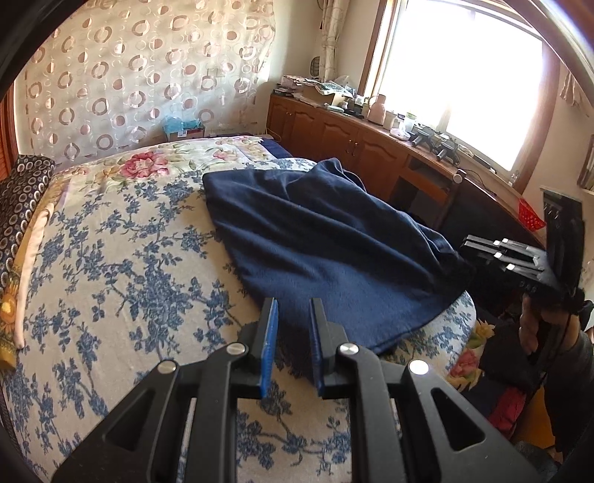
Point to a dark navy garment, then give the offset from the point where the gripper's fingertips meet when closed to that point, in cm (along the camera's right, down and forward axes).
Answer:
(319, 245), offset (2.8, -3.6, 13.2)

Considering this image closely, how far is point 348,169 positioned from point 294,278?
143.0 centimetres

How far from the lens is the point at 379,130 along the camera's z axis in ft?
4.01

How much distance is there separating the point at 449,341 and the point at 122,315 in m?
0.36

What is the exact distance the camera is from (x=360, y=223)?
0.29 meters

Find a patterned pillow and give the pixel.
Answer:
(22, 193)

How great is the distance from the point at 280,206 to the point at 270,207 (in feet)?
0.05

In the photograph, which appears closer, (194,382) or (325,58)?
(194,382)

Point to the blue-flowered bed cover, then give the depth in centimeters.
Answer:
(111,260), 20.6 centimeters

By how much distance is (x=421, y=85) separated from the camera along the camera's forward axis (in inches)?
49.04

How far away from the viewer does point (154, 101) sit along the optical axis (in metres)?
1.31

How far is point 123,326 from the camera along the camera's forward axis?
161mm

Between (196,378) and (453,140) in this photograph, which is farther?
(453,140)

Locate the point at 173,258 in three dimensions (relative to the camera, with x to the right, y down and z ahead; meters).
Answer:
(-0.139, 0.013, 0.233)

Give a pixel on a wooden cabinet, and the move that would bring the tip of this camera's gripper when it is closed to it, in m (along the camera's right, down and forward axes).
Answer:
(353,138), offset (0.382, -0.754, 1.232)

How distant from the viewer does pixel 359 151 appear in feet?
4.47

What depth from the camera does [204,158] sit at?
103.1 centimetres

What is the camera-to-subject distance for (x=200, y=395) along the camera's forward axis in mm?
52

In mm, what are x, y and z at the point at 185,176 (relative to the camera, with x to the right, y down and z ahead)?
(-196, -125, 359)

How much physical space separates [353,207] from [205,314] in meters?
0.23

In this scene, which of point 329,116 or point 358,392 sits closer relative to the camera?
point 358,392
